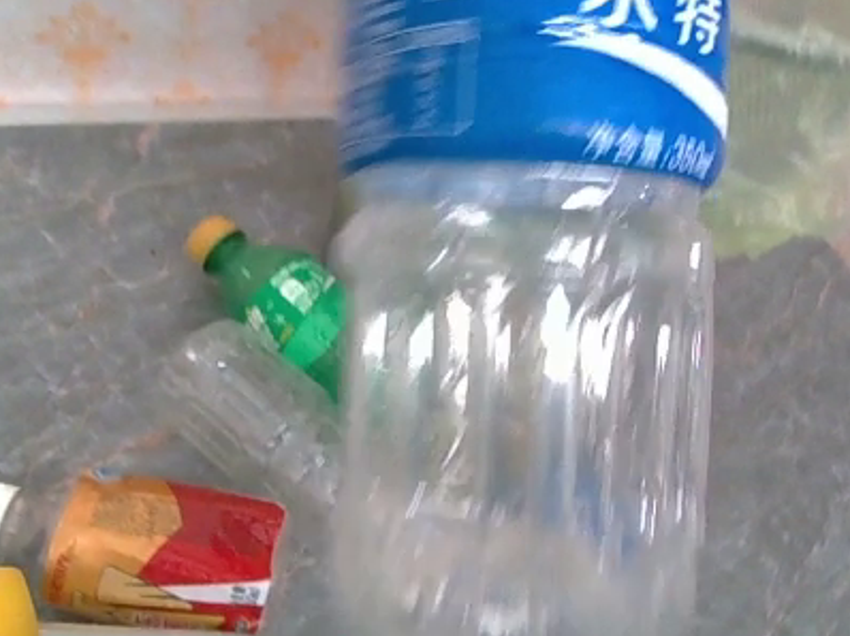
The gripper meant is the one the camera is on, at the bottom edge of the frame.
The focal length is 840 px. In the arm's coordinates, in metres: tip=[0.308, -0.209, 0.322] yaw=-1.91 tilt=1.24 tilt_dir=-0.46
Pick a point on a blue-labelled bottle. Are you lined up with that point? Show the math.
Blue-labelled bottle: pixel (532, 137)
Spot straight below the gripper: below the image
Gap right in the image ~ 0.003 m
Gap up in the image ~ 0.052 m
Image right, in the arm's axes = (cos(yaw), sin(yaw)) = (cos(-1.91), sin(-1.91)) = (-0.333, -0.943)
Image up, in the arm's axes = (-sin(yaw), cos(yaw)) = (0.943, -0.333)
Move = gap right * image right + gap up * image up = 0.003 * (-0.333, -0.943) + 0.052 * (0.943, -0.333) = (0.048, -0.020) m
Goal = tip + move = (0.308, -0.209) + (0.048, -0.020) = (0.356, -0.229) m
Distance to move = sqrt(0.048**2 + (-0.020)**2) = 0.052 m
Lined up (within 0.02 m)? 0.052 >= 0.02, so no
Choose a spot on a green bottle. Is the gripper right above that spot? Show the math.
Green bottle: pixel (280, 291)
Spot straight below the gripper: below the image
Gap right in the image ~ -0.005 m
Gap up in the image ~ 0.271 m
Image right, in the arm's axes = (cos(yaw), sin(yaw)) = (cos(-1.91), sin(-1.91)) = (-0.333, -0.943)
Image up, in the arm's axes = (-sin(yaw), cos(yaw)) = (0.943, -0.333)
Move = gap right * image right + gap up * image up = -0.005 * (-0.333, -0.943) + 0.271 * (0.943, -0.333) = (0.257, -0.086) m
Goal = tip + move = (0.308, -0.209) + (0.257, -0.086) = (0.565, -0.295) m
Distance to move = sqrt(0.257**2 + (-0.086)**2) = 0.271 m
Lined up (within 0.02 m)? 0.271 >= 0.02, so no
